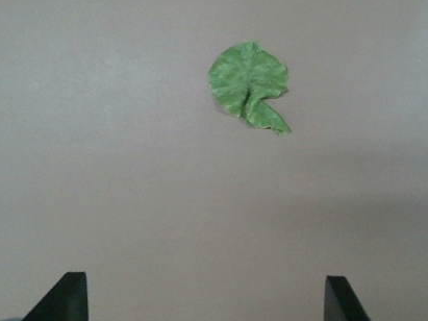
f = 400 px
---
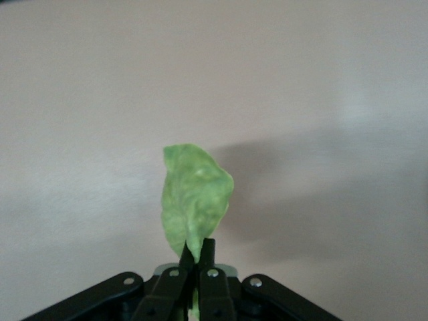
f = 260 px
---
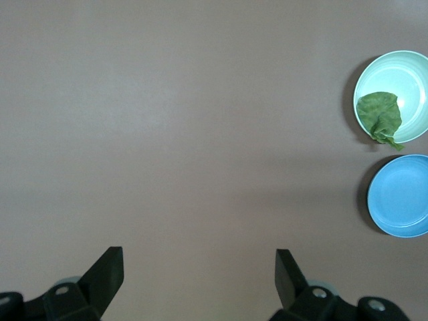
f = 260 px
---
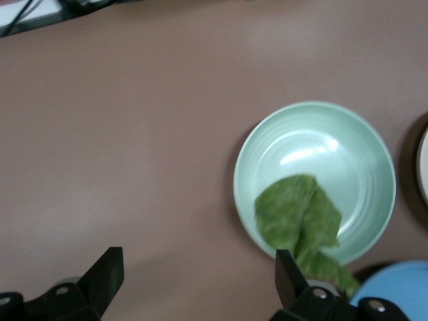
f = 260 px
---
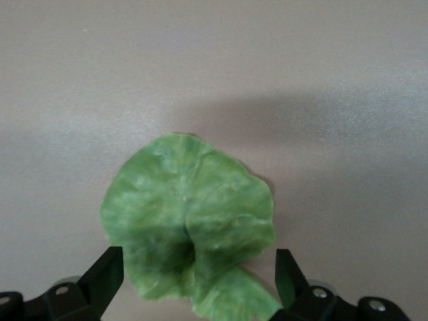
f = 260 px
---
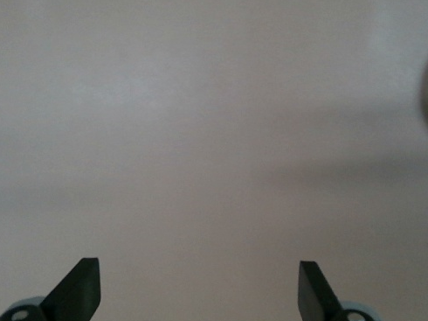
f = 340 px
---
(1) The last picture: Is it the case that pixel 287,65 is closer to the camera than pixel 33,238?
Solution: Yes.
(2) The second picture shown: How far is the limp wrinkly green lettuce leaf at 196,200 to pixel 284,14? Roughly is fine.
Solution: 21 cm or so.
